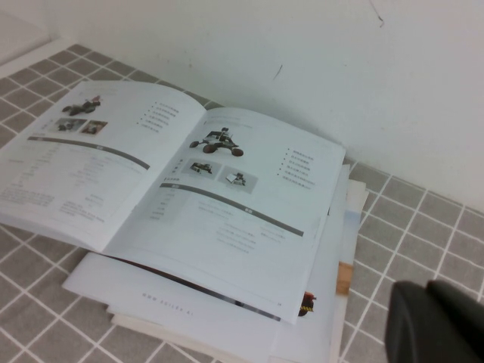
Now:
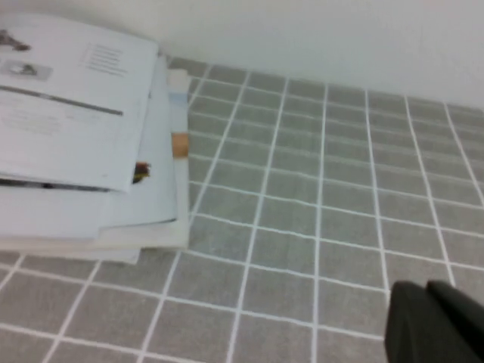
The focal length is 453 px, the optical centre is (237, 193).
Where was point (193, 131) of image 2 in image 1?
[358, 261]
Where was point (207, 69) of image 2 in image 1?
[385, 182]
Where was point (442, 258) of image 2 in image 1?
out of view
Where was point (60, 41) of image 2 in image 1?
[267, 145]
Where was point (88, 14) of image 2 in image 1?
[293, 113]
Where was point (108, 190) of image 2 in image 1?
[280, 319]
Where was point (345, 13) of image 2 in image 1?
out of view
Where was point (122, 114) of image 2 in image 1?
[302, 235]
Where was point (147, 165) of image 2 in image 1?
[312, 297]
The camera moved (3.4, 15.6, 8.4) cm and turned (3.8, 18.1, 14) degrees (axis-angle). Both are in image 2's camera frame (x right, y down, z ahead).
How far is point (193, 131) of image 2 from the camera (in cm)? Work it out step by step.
In image 1: (358, 261)
Lens distortion: small
Corrected for the turn = (358, 261) rotated by (-3.8, -18.1, -14) degrees = (230, 275)
Shift in y = 275 - 131 = 144 px
Pixels from centre = 275 - 193 = 82 px
Depth = (focal length · move down - pixels from centre · move ahead) / shift = (453 · 15.6 - 82 · 8.4) / 144 = (7066.8 - 688.8) / 144 = 6378 / 144 = 44.3 cm
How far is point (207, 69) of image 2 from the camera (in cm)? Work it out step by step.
In image 1: (385, 182)
Lens distortion: small
Corrected for the turn = (385, 182) rotated by (-3.8, -18.1, -14) degrees = (235, 195)
Shift in y = 195 - 69 = 126 px
Pixels from centre = 195 - 193 = 2 px
Depth = (focal length · move down - pixels from centre · move ahead) / shift = (453 · 15.6 - 2 · 8.4) / 126 = (7066.8 - 16.8) / 126 = 7050 / 126 = 56.0 cm
